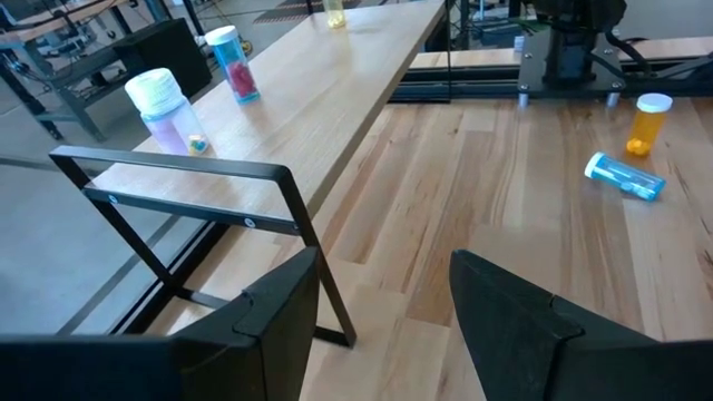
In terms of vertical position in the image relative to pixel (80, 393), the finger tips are further up.
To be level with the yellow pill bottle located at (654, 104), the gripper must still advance 26.4 cm.
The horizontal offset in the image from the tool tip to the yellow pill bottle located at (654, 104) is 27.6 cm to the right.
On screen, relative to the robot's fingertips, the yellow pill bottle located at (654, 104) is higher.
